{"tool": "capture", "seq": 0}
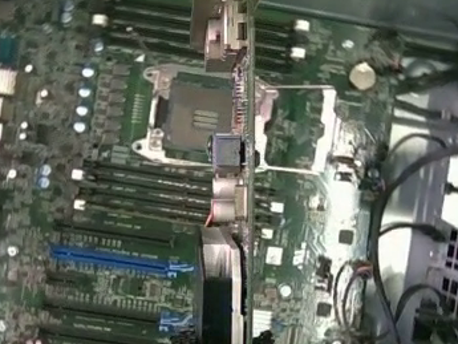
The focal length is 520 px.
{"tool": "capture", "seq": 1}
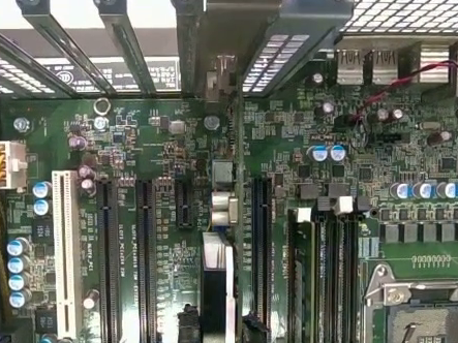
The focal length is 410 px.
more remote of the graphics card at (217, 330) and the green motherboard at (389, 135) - The green motherboard
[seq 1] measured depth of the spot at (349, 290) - 22.2 cm
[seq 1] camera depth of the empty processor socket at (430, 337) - 22.7 cm
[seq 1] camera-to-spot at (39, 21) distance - 11.3 cm
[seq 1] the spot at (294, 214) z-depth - 22.1 cm
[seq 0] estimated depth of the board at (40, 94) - 38.8 cm
